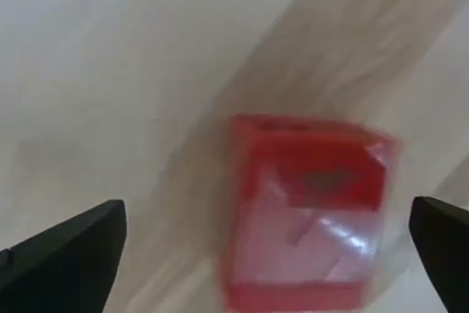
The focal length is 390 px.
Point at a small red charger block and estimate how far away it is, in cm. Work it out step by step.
Pixel: (314, 163)
Edge pixels: (235, 213), (382, 221)
Size in pixels = √((382 − 235)² + (221 − 213)²) = 147 px
True size ≈ 4.3 cm
Distance = focal length × true size / size in pixels = 390 × 4.3 / 147 = 11.4 cm
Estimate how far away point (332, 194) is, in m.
0.11
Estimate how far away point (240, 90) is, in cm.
12.6
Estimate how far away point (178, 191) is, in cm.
13.1
